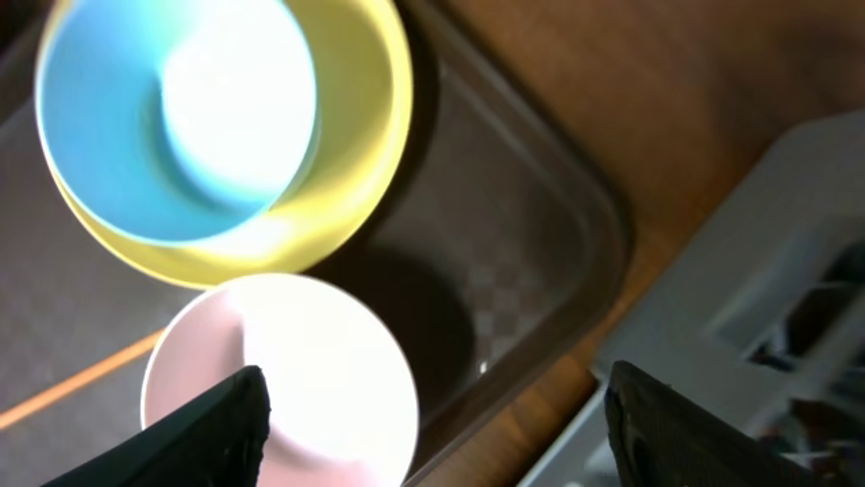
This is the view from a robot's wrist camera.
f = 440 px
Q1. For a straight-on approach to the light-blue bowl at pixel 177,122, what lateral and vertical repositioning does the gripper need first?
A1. Left 5.2 inches, then up 1.3 inches

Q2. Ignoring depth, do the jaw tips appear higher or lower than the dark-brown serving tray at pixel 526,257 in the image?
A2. Lower

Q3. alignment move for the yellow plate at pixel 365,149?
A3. Left 1.3 inches, then up 0.9 inches

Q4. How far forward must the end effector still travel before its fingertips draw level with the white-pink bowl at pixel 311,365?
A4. 4.3 inches

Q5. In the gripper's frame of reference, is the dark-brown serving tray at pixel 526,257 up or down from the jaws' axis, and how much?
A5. Down 1.2 inches

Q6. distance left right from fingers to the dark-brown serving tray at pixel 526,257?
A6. Right 1.9 inches

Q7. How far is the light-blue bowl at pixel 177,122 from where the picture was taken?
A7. 8.9 inches

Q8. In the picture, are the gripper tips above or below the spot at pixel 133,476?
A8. Above

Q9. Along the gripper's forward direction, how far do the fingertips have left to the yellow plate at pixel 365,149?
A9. 5.7 inches

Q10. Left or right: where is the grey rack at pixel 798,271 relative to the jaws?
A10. Right

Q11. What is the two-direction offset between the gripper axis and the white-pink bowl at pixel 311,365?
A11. Left 2.4 inches, then down 3.3 inches

